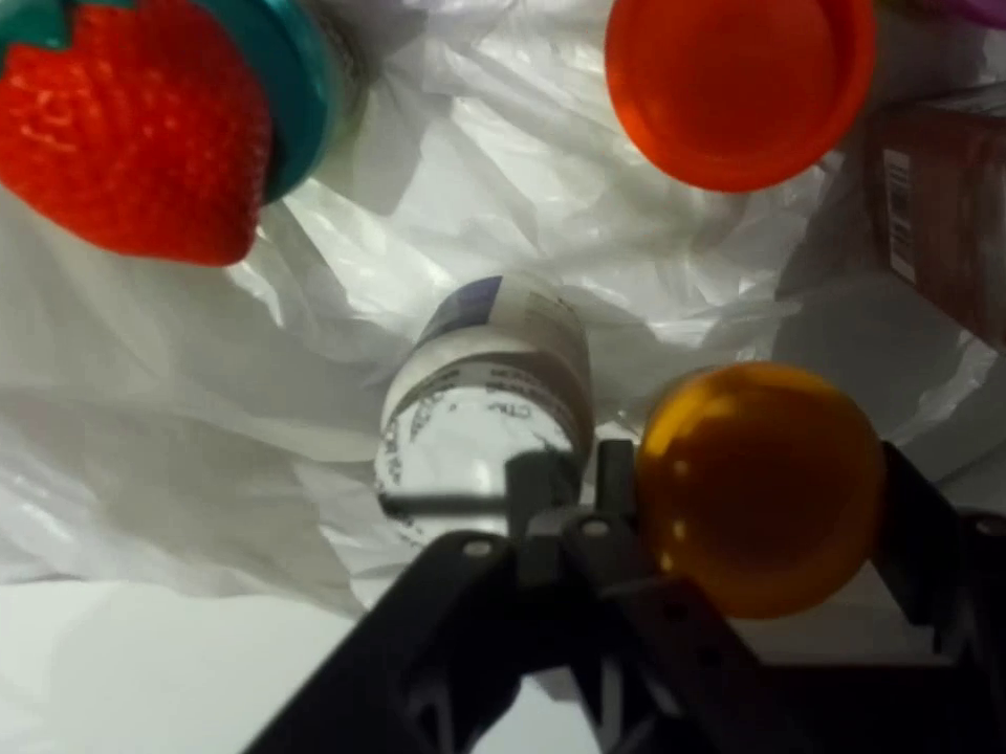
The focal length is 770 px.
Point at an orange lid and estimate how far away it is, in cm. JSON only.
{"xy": [760, 457], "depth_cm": 14.3}
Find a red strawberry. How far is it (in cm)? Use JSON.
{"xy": [123, 127], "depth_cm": 11.6}
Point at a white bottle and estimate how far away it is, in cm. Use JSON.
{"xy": [490, 389], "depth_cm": 14.3}
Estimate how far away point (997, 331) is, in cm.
14.1
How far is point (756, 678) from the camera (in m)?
0.08
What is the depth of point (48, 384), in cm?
15.3
